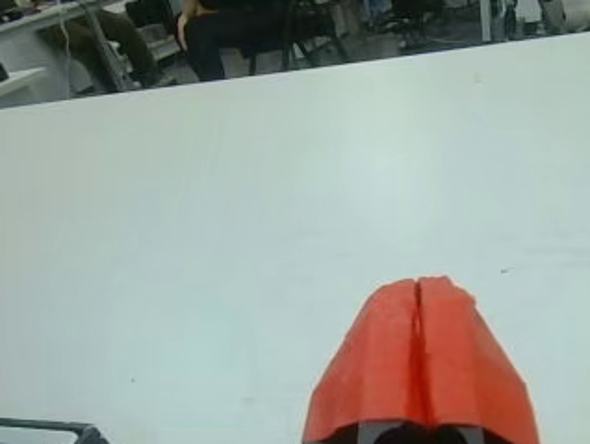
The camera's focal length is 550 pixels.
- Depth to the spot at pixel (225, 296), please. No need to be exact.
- Close to 0.30 m.
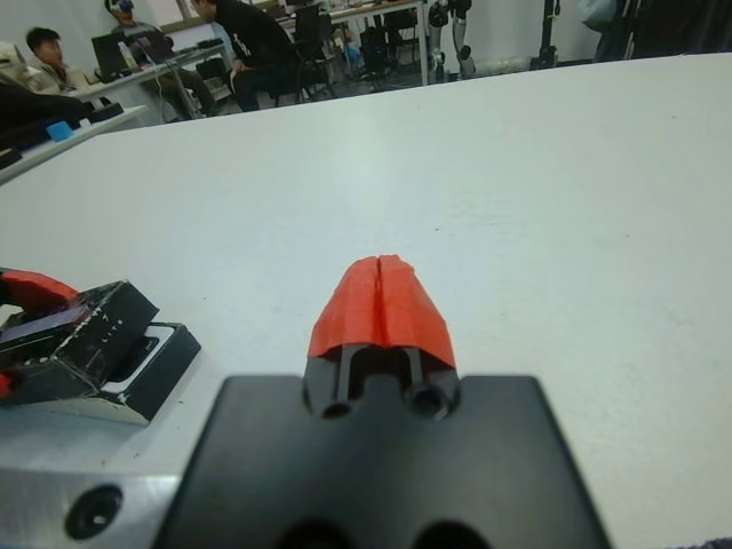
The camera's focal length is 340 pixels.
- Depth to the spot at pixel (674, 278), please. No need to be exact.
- Close to 0.18 m.
